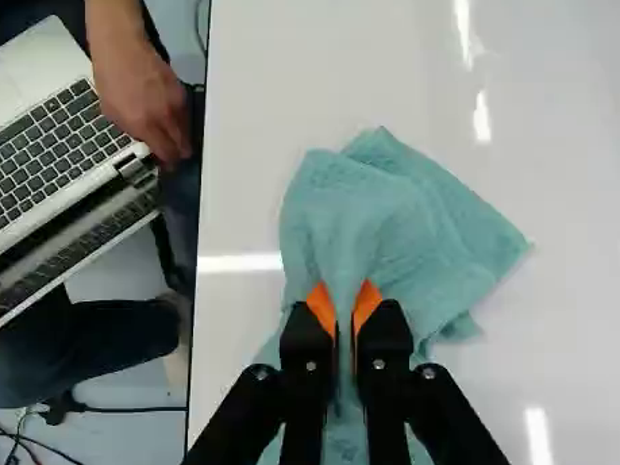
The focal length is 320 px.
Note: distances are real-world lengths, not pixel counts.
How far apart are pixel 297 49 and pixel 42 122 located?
0.36m

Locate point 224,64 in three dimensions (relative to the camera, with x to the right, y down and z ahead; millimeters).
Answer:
(-70, -141, 278)

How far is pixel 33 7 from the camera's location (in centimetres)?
47.1

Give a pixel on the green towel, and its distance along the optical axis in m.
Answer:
(403, 216), 0.170 m

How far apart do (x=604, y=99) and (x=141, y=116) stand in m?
0.44

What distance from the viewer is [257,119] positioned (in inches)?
10.26

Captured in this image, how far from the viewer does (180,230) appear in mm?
1054

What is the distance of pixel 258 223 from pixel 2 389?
1.472 ft

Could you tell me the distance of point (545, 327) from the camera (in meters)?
0.20

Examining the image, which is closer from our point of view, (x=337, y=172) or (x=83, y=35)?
(x=337, y=172)

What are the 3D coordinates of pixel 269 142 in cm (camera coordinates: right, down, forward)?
(-3.0, -7.0, 25.4)

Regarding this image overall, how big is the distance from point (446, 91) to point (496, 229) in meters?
0.12

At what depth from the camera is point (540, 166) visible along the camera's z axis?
22.4 centimetres

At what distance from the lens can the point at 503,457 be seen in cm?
8.8

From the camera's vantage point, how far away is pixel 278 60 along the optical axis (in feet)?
0.90

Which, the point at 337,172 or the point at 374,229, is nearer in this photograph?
the point at 374,229

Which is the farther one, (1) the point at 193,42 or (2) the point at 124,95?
(1) the point at 193,42

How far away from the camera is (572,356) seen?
189mm
